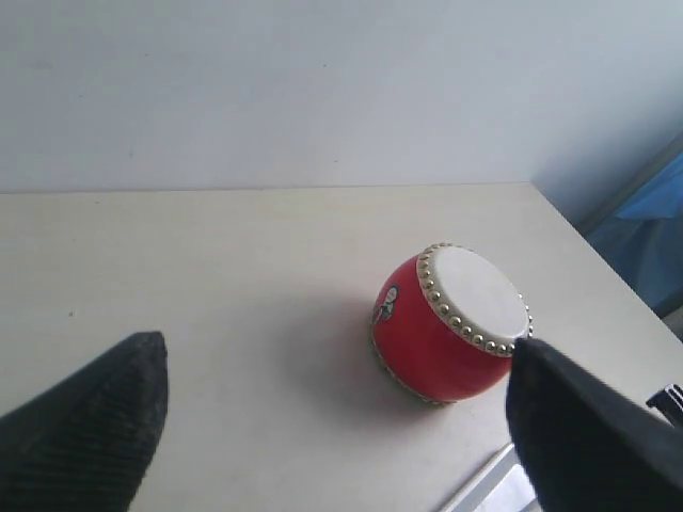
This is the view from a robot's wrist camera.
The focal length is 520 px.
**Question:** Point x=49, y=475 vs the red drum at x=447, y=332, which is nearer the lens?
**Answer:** point x=49, y=475

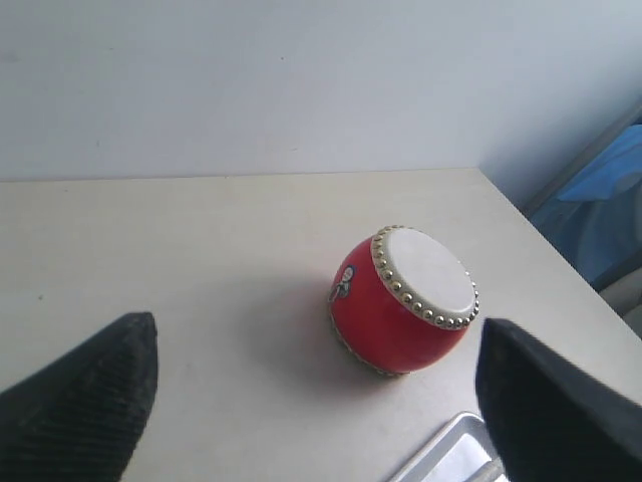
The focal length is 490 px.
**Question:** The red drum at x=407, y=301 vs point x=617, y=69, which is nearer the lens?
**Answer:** the red drum at x=407, y=301

